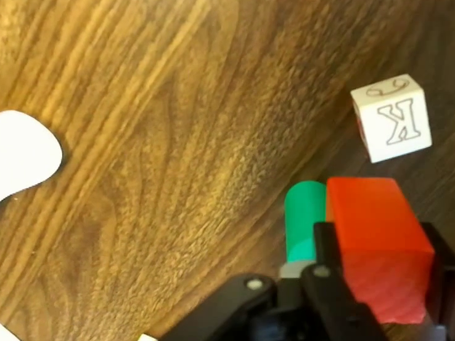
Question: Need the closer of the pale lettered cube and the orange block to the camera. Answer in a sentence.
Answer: The orange block is in front.

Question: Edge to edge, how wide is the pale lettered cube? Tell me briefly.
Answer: Roughly 32 millimeters.

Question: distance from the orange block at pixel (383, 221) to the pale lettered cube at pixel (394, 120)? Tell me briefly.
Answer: Looks like 75 millimeters.

